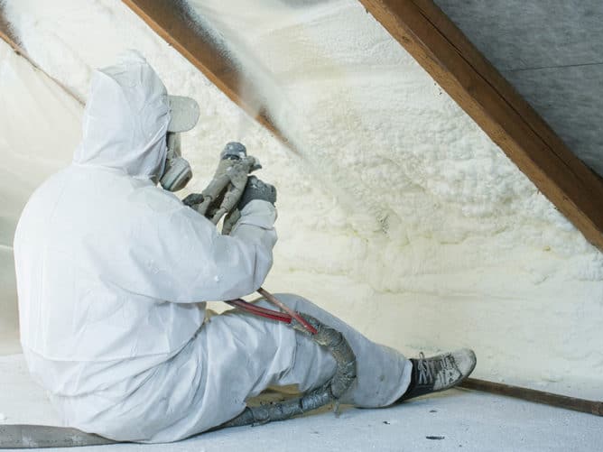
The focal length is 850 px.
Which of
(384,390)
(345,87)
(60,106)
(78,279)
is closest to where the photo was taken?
(78,279)

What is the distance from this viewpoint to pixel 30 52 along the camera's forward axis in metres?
3.47

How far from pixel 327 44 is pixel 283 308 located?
85 centimetres

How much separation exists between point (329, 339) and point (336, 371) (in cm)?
14

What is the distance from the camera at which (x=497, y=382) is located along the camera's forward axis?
2.45 meters

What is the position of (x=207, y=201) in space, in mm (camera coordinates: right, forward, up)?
(-225, 2026, 58)

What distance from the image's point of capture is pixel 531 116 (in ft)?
7.17

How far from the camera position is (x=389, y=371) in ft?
7.13

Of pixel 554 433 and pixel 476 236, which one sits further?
pixel 476 236

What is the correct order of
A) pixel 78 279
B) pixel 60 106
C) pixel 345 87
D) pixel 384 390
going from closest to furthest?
pixel 78 279 < pixel 384 390 < pixel 345 87 < pixel 60 106

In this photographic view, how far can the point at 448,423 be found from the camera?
80.2 inches

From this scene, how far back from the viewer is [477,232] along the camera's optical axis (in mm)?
2771

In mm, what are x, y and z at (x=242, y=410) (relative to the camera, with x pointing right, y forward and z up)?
(-141, 2027, -442)

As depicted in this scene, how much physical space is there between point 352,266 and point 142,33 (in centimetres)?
115

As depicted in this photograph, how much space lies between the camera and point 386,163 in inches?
110

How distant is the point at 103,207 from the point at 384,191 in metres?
1.34

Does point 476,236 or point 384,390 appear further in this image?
point 476,236

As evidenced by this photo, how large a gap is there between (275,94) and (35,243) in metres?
1.21

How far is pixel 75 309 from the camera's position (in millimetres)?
1806

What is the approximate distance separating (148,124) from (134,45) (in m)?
1.26

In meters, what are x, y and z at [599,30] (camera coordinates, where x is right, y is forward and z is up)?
(0.62, 1.76, 0.41)

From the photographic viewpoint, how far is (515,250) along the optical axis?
2.71 m

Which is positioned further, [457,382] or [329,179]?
[329,179]
